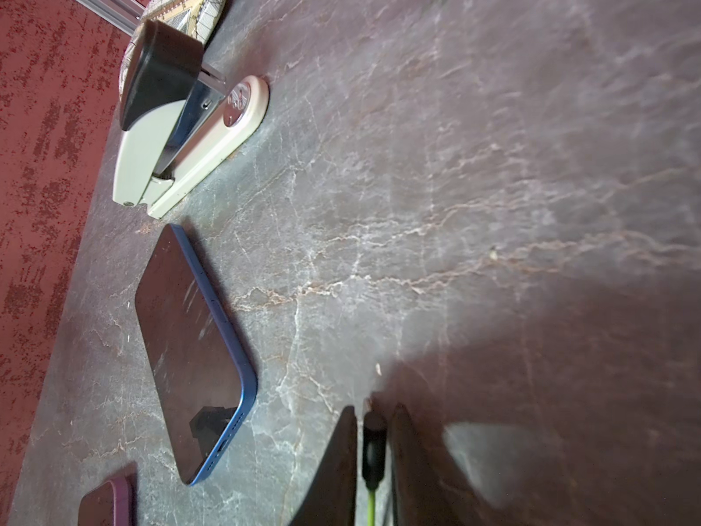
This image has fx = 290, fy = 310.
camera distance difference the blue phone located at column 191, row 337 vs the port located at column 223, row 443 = 2.5 cm
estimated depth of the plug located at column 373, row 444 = 9.0 cm
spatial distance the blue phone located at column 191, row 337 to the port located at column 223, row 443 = 5.8 cm
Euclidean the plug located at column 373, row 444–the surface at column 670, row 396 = 7.4 cm
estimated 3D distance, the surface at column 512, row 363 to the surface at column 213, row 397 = 14.1 cm
